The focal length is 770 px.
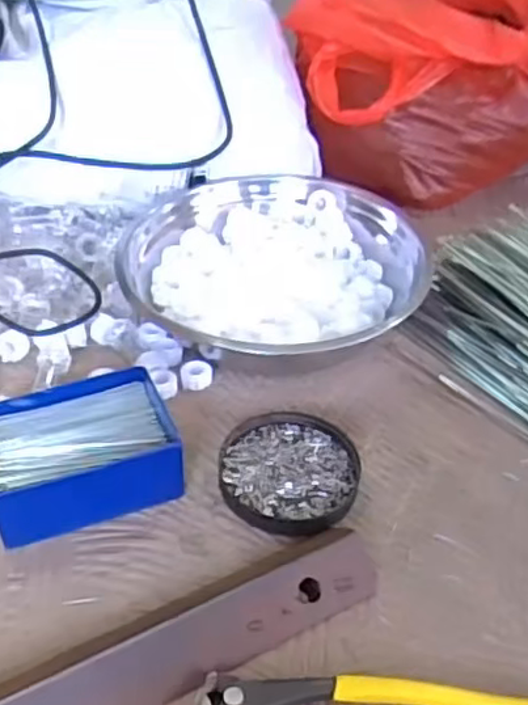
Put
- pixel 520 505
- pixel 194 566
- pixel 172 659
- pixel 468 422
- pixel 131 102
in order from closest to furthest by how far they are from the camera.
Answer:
pixel 172 659, pixel 194 566, pixel 520 505, pixel 468 422, pixel 131 102

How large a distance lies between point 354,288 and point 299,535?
21.0cm

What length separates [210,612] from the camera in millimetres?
367

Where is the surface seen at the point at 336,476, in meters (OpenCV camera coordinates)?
(0.044, 0.076, 0.468)

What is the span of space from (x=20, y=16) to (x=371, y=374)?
0.463m

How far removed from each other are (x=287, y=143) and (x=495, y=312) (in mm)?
226

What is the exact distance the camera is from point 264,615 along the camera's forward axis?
0.382 meters

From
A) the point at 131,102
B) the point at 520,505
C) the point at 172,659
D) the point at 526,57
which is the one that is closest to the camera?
the point at 172,659

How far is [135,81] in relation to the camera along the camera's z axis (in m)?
0.631

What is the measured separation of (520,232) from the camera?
625mm

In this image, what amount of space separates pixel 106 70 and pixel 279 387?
0.299m

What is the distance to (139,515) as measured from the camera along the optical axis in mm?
449

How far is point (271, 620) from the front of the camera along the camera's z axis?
0.384 metres

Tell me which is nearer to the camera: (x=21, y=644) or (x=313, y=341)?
(x=21, y=644)

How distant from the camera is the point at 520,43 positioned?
0.695 meters

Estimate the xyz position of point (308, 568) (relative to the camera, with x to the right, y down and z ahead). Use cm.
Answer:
(2.3, 11.3, 39.9)

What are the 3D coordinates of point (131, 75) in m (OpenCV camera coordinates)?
(-0.107, -0.223, 0.631)

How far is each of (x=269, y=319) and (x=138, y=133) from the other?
20.8 cm

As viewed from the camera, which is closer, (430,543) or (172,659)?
(172,659)

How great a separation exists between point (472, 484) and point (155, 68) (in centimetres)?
41.1

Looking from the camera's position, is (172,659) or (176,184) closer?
(172,659)

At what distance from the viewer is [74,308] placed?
580 millimetres

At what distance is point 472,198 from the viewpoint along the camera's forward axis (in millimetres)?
753
